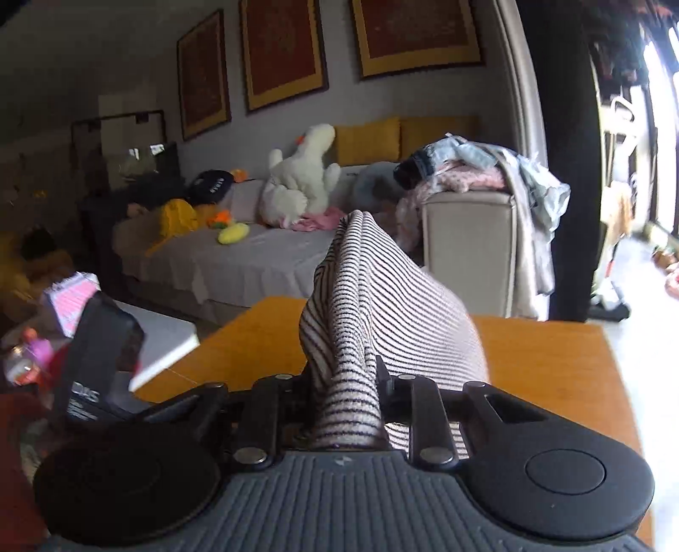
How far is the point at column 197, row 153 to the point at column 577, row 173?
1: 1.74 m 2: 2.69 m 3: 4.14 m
2
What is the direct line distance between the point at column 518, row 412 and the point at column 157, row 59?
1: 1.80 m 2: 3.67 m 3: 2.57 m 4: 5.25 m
2
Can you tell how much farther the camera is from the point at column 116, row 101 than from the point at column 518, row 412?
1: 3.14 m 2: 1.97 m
2
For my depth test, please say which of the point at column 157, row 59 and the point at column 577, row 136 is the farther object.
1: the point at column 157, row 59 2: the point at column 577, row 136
1
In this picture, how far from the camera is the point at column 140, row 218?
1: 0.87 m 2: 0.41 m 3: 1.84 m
3
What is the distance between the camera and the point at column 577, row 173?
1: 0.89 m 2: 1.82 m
1
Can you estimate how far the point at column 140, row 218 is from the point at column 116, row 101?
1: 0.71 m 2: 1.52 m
2
